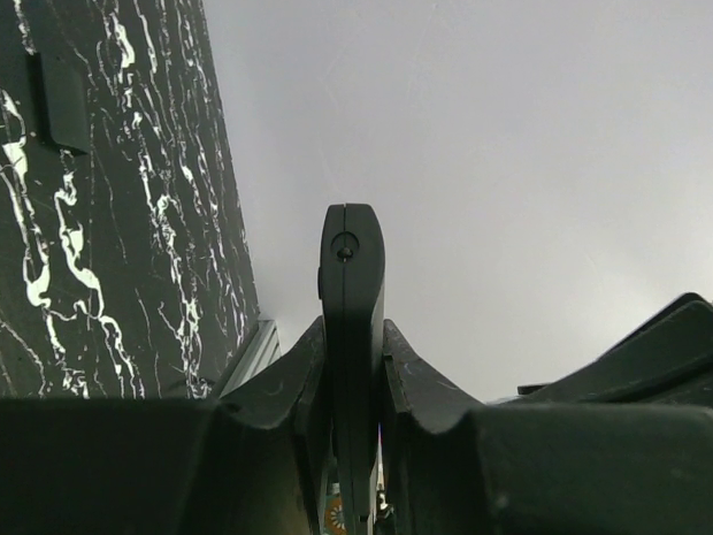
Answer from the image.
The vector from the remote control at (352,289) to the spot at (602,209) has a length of 778 millimeters.
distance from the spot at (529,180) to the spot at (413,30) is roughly 299 millimeters
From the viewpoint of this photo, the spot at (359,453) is 112 millimeters away.
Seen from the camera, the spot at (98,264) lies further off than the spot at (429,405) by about 239 millimeters.
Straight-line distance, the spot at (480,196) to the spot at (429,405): 708 millimeters.
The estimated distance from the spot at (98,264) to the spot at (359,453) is 280 millimeters.
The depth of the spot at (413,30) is 681 millimeters.
